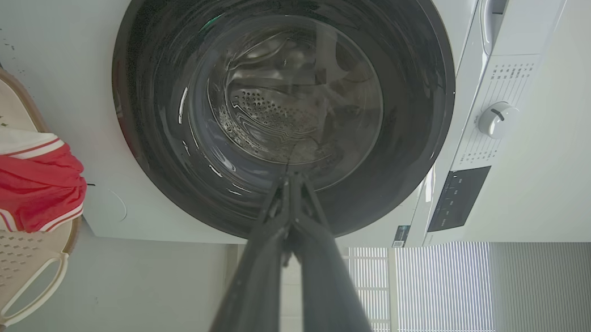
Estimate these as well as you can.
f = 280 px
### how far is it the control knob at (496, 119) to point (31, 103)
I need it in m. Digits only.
0.668

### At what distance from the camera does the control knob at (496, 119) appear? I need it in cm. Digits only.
42.3

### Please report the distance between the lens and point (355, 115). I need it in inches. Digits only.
18.1

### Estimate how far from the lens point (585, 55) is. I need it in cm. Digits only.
40.1

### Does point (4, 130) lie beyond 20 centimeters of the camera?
yes

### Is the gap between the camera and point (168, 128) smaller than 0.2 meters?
no

